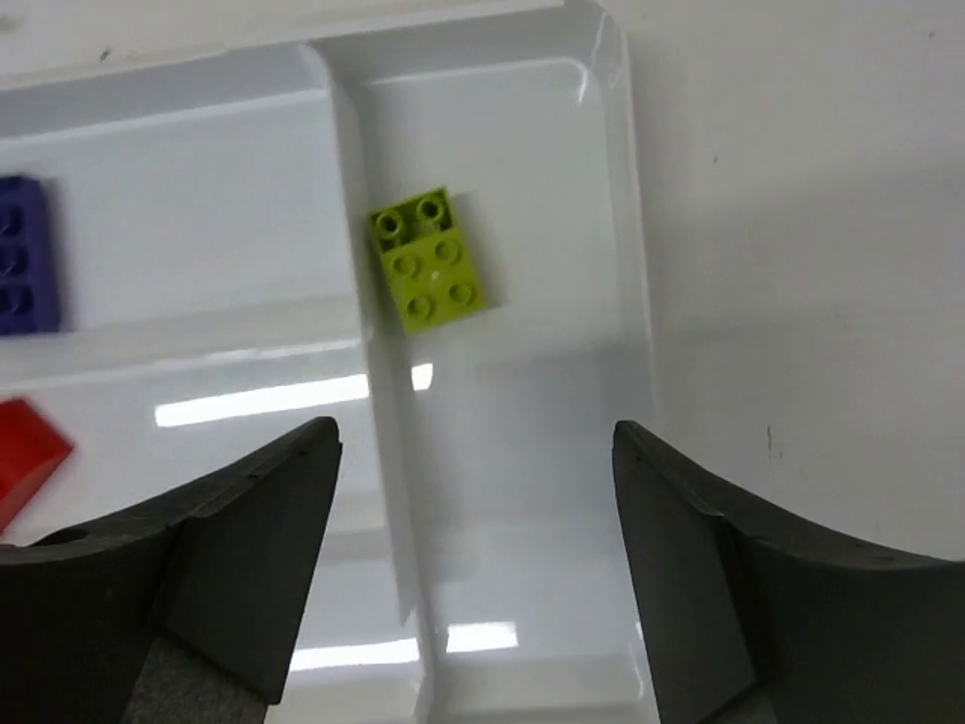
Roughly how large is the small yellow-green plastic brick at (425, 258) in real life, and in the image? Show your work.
Real size ≈ 4.6 cm
Edge pixels: (404, 200), (447, 319)
Size in the image = √((447 - 404)² + (319 - 200)²) = 127 px
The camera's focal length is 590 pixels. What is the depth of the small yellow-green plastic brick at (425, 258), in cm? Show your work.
Distance from the camera = focal length × real size / size in the image = 590 × 4.6 / 127 = 21.4 cm
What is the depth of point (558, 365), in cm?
23.3
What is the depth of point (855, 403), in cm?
23.0
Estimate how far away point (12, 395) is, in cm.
24.3
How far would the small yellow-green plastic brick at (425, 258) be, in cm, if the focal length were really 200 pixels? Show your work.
Distance from the camera = focal length × real size / size in the image = 200 × 4.6 / 127 = 7.2 cm
